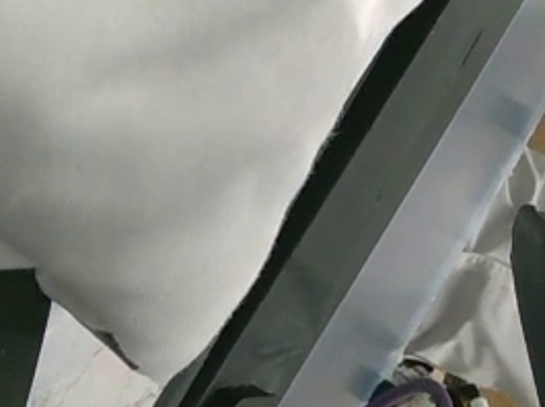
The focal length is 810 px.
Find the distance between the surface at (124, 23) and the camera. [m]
approx. 0.074 metres
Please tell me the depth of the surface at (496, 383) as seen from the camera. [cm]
approx. 120.6 centimetres
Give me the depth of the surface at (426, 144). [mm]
approx. 402 millimetres
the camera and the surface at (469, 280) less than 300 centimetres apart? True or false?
true
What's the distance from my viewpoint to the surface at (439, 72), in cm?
approx. 34.8 centimetres
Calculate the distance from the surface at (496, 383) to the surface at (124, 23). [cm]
approx. 121.6 centimetres
